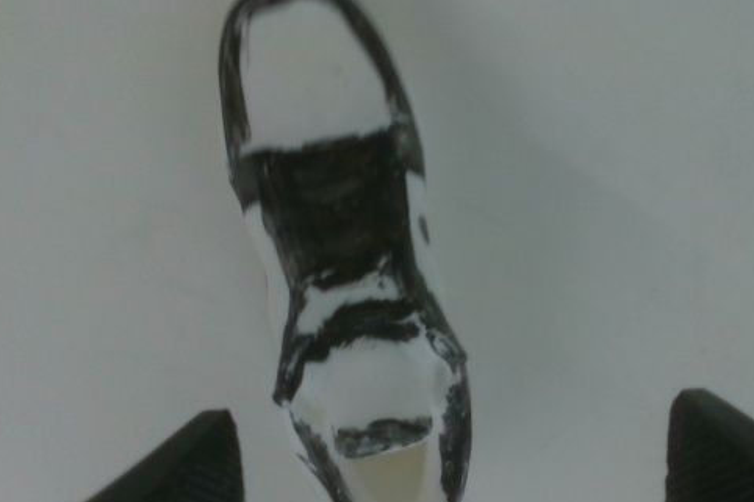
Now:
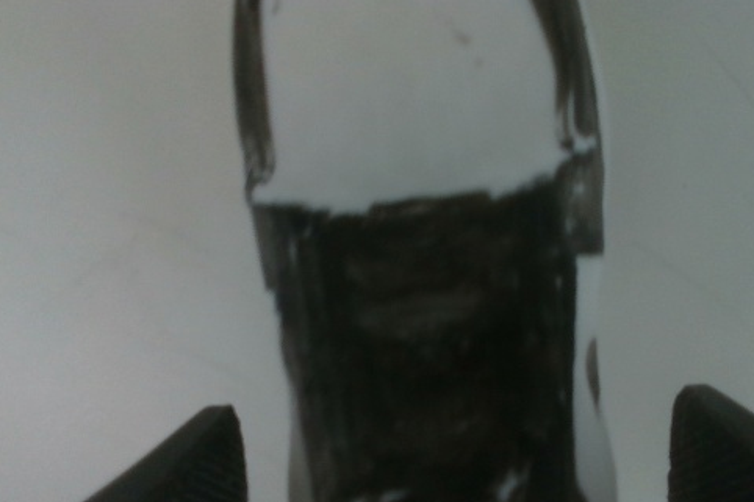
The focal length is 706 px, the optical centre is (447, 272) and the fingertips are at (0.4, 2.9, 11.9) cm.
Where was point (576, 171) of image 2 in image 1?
[399, 129]
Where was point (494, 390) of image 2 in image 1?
[370, 222]
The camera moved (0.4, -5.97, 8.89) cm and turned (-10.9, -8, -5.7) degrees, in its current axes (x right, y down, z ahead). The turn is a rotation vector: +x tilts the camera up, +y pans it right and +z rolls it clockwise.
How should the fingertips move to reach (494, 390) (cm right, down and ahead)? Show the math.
In image 1: (370, 222)
Lens distortion: small
Without the rotation = (370, 222) rotated by (10.9, 8, 5.7) degrees = (480, 81)
Disparity in y = 81 - 390 = -309 px
Pixels from centre = 81 - 272 = -191 px
Depth = (focal length · move down - pixels from centre · move ahead) / disparity = (706 · (-5.97) - (-191) · 8.89) / (-309) = (-4214.82 - (-1697.99)) / (-309) = -2516.83 / (-309) = 8.1 cm
Right of the camera = (x - centre x) · depth / focal length = (494 - 447) · 8.1 / 706 = 0.5 cm
Down from the camera = (y - centre y) · depth / focal length = (390 - 272) · 8.1 / 706 = 1.4 cm
Offset = (right, down, depth) - fingertips = (0.5, 1.4, 8.1) - (0.4, 2.9, 11.9) = (0.1, -1.5, -3.8) cm
Between the fingers? no
